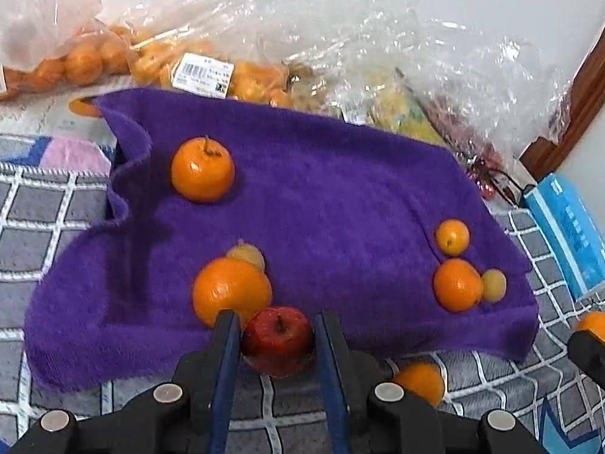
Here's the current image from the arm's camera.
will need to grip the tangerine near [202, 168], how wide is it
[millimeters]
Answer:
Roughly 43 millimeters.
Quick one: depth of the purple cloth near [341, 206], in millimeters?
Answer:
About 307 millimeters from the camera.
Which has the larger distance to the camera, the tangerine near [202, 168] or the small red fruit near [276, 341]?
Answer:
the tangerine
